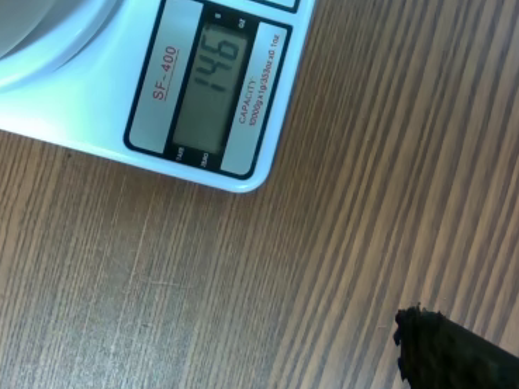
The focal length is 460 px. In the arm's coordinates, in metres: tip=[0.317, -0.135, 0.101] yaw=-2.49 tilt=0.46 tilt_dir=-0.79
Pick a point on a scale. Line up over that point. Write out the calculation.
Scale: pixel (146, 79)
Where the gripper would land: (213, 244)
Offset right in the picture ≈ -0.027 m
Offset up in the picture ≈ 0.070 m
Picture right, in the arm's axes = (cos(yaw), sin(yaw)) = (cos(-2.49), sin(-2.49)) = (-0.795, -0.606)
Picture up, in the arm's axes = (-sin(yaw), cos(yaw)) = (0.606, -0.795)
Move = offset right × picture right + offset up × picture up = -0.027 × (-0.795, -0.606) + 0.070 × (0.606, -0.795) = (0.064, -0.039) m
Goal = tip + move = (0.317, -0.135) + (0.064, -0.039) = (0.381, -0.174) m
Length of the move = √(0.064² + (-0.039)²) = 0.075 m
Lined up before the move (within 0.02 m)? 0.075 ≥ 0.02, so no
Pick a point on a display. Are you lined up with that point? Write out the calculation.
Display: pixel (213, 83)
Where the gripper would land: (213, 244)
Offset right in the picture ≈ 0.000 m
Offset up in the picture ≈ 0.069 m
Picture right, in the arm's axes = (cos(yaw), sin(yaw)) = (cos(-2.49), sin(-2.49)) = (-0.795, -0.606)
Picture up, in the arm's axes = (-sin(yaw), cos(yaw)) = (0.606, -0.795)
Move = offset right × picture right + offset up × picture up = 0.000 × (-0.795, -0.606) + 0.069 × (0.606, -0.795) = (0.042, -0.055) m
Goal = tip + move = (0.317, -0.135) + (0.042, -0.055) = (0.359, -0.190) m
Length of the move = √(0.042² + (-0.055)²) = 0.069 m
Lined up (within 0.02 m)? 0.069 ≥ 0.02, so no
